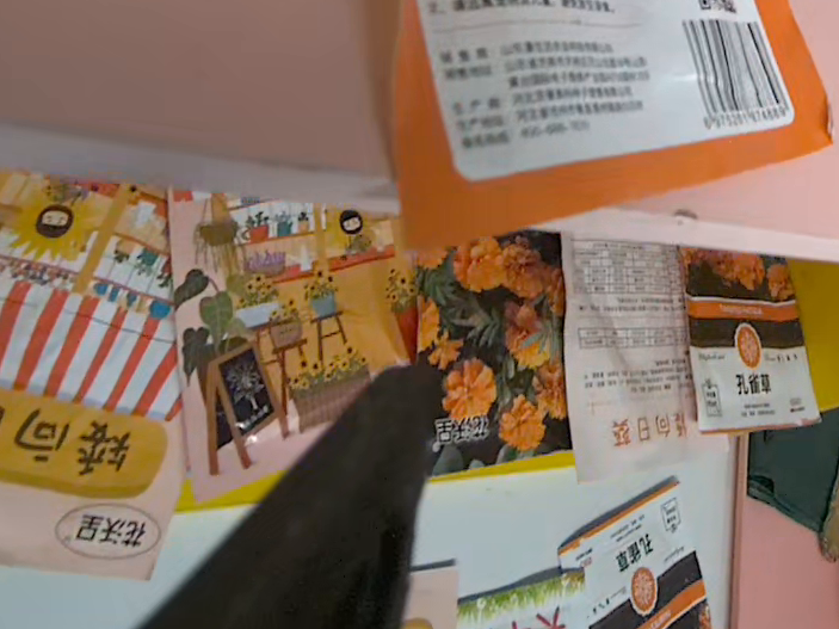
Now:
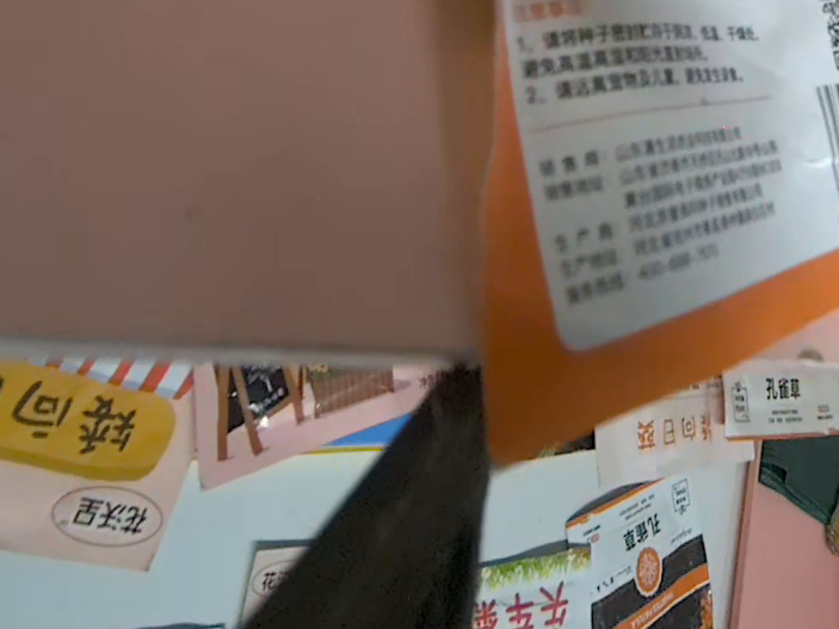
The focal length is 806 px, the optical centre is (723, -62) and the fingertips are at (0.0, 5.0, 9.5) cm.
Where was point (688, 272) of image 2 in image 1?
[562, 137]
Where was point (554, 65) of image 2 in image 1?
out of view
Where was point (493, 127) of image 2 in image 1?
[401, 26]
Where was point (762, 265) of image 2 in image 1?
[631, 142]
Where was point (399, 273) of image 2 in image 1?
[329, 124]
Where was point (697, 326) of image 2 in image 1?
[573, 176]
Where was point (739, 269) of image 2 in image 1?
[609, 141]
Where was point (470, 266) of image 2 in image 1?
[385, 121]
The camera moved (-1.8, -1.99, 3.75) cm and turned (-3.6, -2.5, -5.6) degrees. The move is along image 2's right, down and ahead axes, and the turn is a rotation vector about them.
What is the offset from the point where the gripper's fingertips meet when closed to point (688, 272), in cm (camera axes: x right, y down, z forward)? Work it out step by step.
In image 1: (562, 137)
Lens distortion: small
With the camera's turn undone = (562, 137) rotated by (3.6, 2.5, 5.6) degrees = (584, 68)
Parallax in y = 68 - 272 = -204 px
Pixels from centre = 68 - (-62) = 130 px
Depth = (focal length * move down - pixels from centre * move ahead) / parallax = (806 * (-1.99) - 130 * 3.75) / (-204) = (-1603.94 - 487.5) / (-204) = -2091.44 / (-204) = 10.3 cm
Right of the camera ~ -0.4 cm
Down from the camera ~ 4.0 cm
From the fingertips = (right, down, depth) - fingertips = (-0.4, 4.0, 10.3) - (0.0, 5.0, 9.5) = (-0.4, -1.0, 0.8) cm
Between the fingers? maybe
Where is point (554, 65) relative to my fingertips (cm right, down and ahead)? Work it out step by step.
In image 1: out of view, so can't triangulate
Depth ~ 10.3 cm
Right of the camera = (x - centre x) * depth / focal length = (554 - 723) * 10.3 / 806 = -2.2 cm
Down from the camera = (y - centre y) * depth / focal length = (65 - (-62)) * 10.3 / 806 = 1.6 cm
From the fingertips = (right, down, depth) - fingertips = (-2.2, 1.6, 10.3) - (0.0, 5.0, 9.5) = (-2.2, -3.4, 0.8) cm
Between the fingers? no
